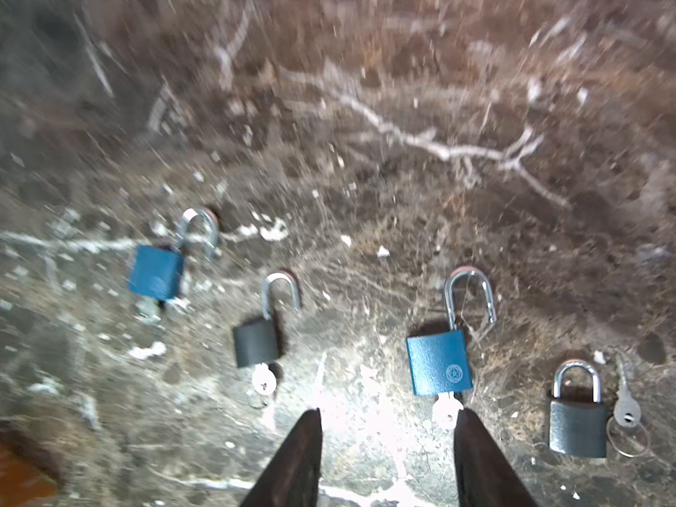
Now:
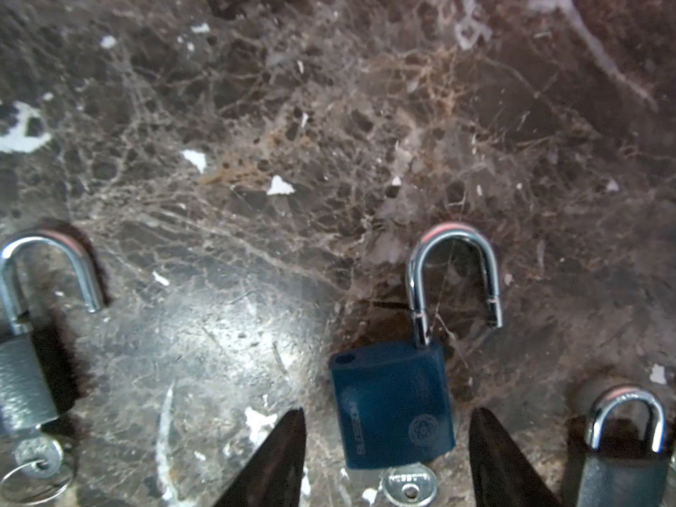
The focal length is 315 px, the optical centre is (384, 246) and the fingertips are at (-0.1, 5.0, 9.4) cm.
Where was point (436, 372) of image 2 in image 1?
[459, 341]
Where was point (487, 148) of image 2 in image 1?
[482, 231]
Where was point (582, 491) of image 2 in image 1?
[552, 424]
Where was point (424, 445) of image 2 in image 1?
[455, 382]
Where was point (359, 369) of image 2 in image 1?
[420, 338]
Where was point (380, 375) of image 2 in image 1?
[431, 342]
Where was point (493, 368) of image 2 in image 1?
[495, 349]
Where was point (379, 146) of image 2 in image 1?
[429, 232]
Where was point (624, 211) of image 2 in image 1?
[561, 261]
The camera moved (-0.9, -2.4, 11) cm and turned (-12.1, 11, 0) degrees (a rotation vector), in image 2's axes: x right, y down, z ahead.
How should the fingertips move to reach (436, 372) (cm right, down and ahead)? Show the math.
In image 1: (459, 341)
Lens distortion: small
With the camera's turn undone = (459, 341) rotated by (12.1, -11, 0) degrees = (395, 270)
Shift in y = 270 - 372 = -102 px
Pixels from centre = 270 - 246 = 24 px
Depth = (focal length · move down - pixels from centre · move ahead) / shift = (315 · (-2.4) - 24 · 11) / (-102) = (-756 - 264) / (-102) = -1020 / (-102) = 10.0 cm
Right of the camera ≈ 1.6 cm
Down from the camera ≈ 3.7 cm
Offset = (right, down, depth) - fingertips = (1.6, 3.7, 10.0) - (-0.1, 5.0, 9.4) = (1.7, -1.3, 0.6) cm
Would the fingertips close on that exact spot? maybe
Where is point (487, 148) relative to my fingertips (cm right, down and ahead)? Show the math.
In image 1: (482, 231)
Lens distortion: small
With the camera's turn undone = (482, 231) rotated by (12.1, -11, 0) degrees = (421, 164)
Shift in x = 421 - 487 = -66 px
Pixels from centre = 421 - 384 = 37 px
Depth = (focal length · move right - pixels from centre · move ahead) / shift = (315 · (-0.9) - 37 · 11) / (-66) = (-283.5 - 407) / (-66) = -690.5 / (-66) = 10.5 cm
Right of the camera ≈ 3.4 cm
Down from the camera ≈ -3.1 cm
Offset = (right, down, depth) - fingertips = (3.4, -3.1, 10.5) - (-0.1, 5.0, 9.4) = (3.5, -8.1, 1.1) cm
Would the fingertips close on that exact spot? no
